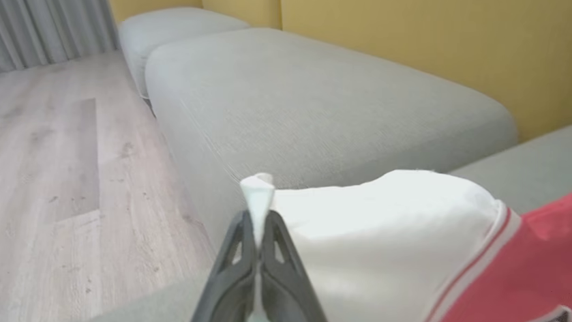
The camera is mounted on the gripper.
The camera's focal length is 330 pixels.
In this photo, of the spot at pixel (x=506, y=52) and the spot at pixel (x=126, y=3), the more distant one is the spot at pixel (x=126, y=3).
The spot at pixel (x=35, y=94) lies at roughly 2.05 meters from the camera.
The depth of the spot at pixel (x=335, y=38) is 1.16 meters.
